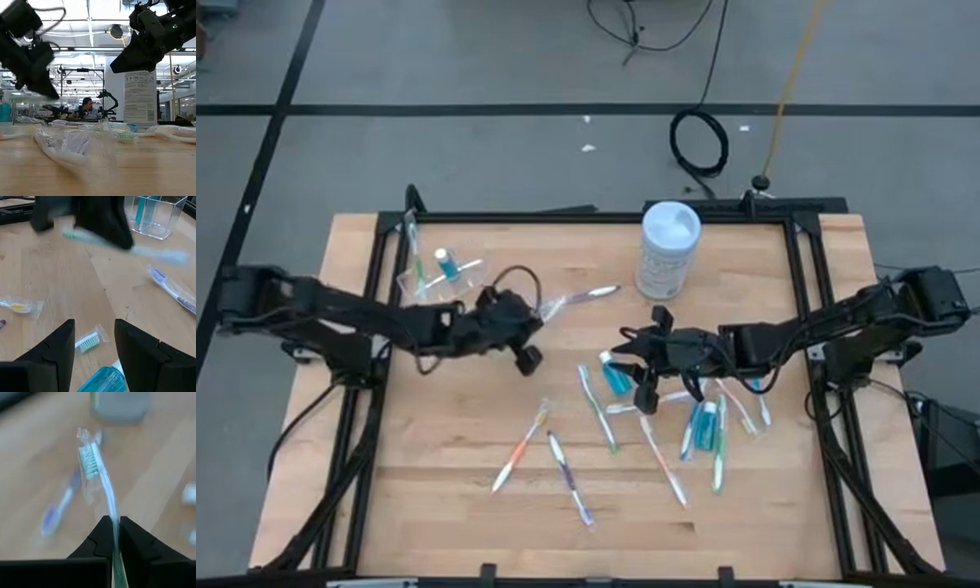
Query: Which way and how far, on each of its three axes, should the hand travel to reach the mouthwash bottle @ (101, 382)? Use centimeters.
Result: right: 1.5, then down: 10.0, then forward: 5.1
